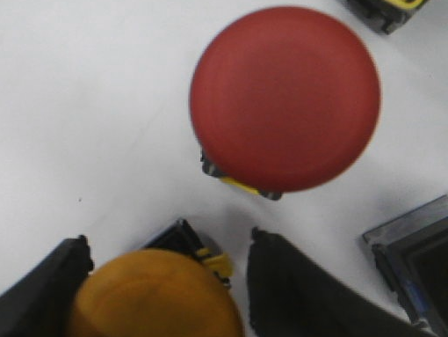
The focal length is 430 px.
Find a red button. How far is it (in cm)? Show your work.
Location: (285, 90)
Opposite edges: (190, 99), (379, 99)
Span in pixels = 379 - 190 = 189 px
Physical span ≈ 3.8 cm
Distance from the camera = focal length · physical span / span in pixels = 430 · 3.8 / 189 = 8.6 cm
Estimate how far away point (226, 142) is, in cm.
8.8
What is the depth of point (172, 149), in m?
0.166
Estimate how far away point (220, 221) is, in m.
0.163
